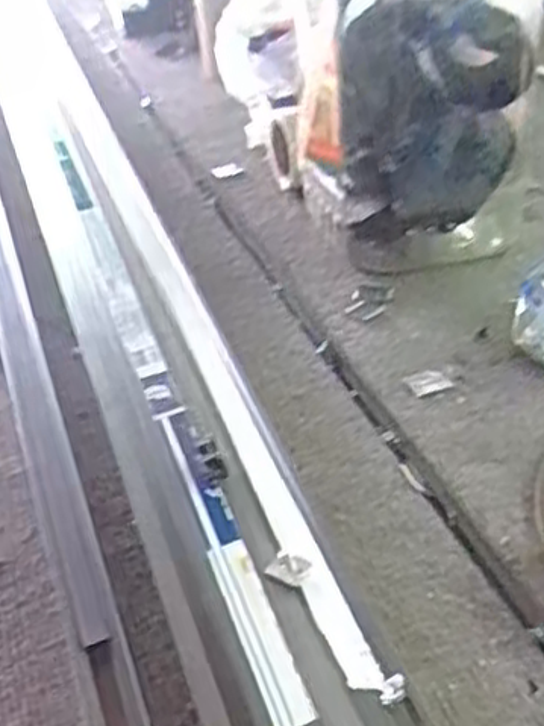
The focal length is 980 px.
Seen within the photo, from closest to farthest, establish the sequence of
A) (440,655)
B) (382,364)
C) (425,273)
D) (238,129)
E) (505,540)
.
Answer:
(440,655)
(505,540)
(382,364)
(425,273)
(238,129)

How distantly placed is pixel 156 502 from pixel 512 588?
7.84 inches

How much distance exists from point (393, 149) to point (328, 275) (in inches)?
4.26

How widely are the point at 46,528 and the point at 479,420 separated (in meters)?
0.26

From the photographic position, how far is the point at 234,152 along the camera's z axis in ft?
3.33

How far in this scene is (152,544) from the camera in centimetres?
52.8

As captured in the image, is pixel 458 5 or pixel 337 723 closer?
pixel 337 723

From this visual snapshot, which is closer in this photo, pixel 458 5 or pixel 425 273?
pixel 458 5

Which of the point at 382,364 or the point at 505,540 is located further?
the point at 382,364

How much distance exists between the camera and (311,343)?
69.7 cm

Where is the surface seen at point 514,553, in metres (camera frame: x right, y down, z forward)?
(0.126, 0.100, 0.500)

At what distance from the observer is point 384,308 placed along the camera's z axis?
28.62 inches

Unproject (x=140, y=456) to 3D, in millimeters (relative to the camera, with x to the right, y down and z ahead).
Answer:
(-76, 55, 581)

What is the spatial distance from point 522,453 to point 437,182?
25.7 centimetres

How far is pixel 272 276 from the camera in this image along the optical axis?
2.585 ft

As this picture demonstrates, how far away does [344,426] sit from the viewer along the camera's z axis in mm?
612

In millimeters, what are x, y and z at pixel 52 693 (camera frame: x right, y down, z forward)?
(-102, 154, 461)

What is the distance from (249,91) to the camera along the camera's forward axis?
3.273 ft

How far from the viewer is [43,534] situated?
55.5 cm

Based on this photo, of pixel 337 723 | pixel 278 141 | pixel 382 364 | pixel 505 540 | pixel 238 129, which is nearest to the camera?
pixel 337 723

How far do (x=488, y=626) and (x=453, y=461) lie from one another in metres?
0.12

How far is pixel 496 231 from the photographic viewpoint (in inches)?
30.33

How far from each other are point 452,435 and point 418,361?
8.3 cm
